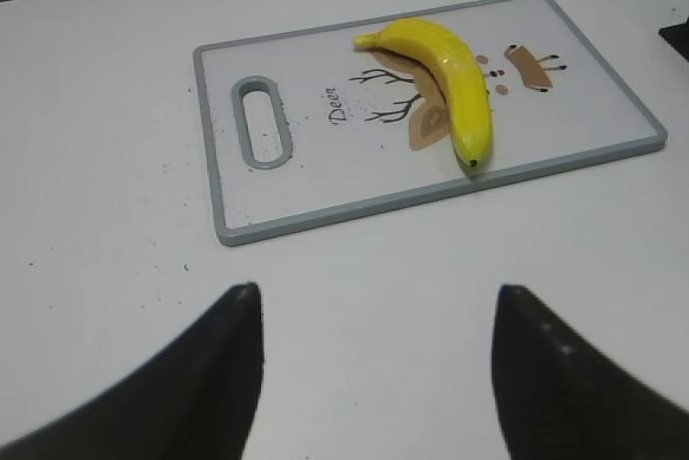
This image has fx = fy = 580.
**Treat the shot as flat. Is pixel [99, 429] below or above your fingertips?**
below

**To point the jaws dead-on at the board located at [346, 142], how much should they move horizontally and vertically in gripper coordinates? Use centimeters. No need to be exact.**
2 cm to the left and 7 cm down

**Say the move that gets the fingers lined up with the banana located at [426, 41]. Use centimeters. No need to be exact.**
5 cm to the right and 0 cm up

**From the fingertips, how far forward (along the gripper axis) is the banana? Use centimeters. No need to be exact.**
41 cm

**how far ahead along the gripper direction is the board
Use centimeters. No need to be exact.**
35 cm

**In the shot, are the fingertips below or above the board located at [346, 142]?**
below

